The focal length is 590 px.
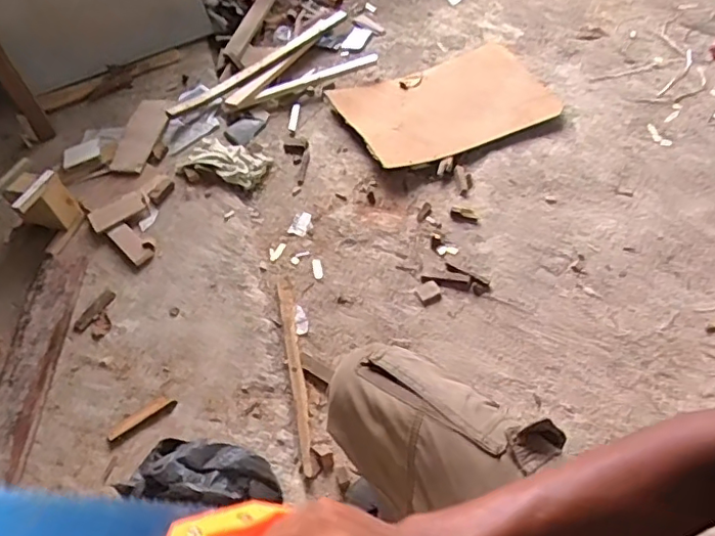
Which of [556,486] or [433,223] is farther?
[433,223]

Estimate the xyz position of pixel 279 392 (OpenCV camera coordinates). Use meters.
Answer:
(-0.154, 0.246, 1.172)

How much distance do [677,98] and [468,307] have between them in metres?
0.86

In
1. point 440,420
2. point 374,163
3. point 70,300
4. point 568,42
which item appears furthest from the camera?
point 568,42

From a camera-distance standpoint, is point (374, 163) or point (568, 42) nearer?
point (374, 163)

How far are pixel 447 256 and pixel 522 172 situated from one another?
1.044ft

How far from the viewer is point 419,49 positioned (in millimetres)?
1807

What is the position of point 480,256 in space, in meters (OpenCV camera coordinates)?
(0.276, -0.026, 1.332)

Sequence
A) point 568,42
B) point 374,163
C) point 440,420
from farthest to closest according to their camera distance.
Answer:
1. point 568,42
2. point 374,163
3. point 440,420

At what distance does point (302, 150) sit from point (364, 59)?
1.310 feet

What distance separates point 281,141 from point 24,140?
0.76 metres

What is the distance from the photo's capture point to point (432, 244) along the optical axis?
1380 millimetres

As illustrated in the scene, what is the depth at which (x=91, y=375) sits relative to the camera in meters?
1.22

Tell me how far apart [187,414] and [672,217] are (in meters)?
1.13

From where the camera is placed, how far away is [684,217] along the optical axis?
133.3 centimetres

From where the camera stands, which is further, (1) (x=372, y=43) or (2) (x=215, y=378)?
(1) (x=372, y=43)

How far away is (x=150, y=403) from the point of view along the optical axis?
3.833 feet

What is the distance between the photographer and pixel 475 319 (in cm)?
124.5

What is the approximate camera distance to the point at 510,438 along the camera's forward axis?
1.767 feet

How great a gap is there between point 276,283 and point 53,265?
1.768 feet

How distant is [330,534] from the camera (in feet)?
1.18

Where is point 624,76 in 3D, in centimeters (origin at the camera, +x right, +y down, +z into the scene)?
(75.7, -54.4, 168.0)

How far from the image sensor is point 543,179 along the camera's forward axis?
4.770ft
